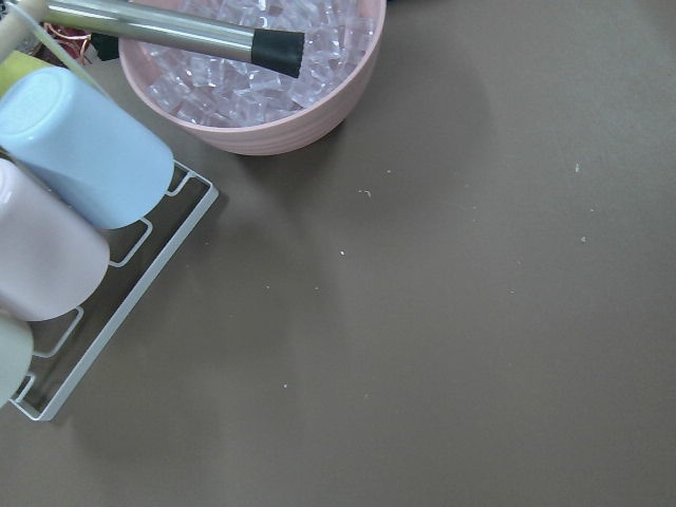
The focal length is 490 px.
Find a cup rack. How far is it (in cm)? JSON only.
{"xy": [69, 340], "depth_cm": 38.9}
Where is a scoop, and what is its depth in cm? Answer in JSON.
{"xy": [276, 50], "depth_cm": 34.0}
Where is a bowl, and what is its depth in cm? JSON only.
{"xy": [297, 131], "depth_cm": 34.1}
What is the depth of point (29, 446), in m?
0.37
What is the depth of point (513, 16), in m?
0.43
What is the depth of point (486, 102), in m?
0.41
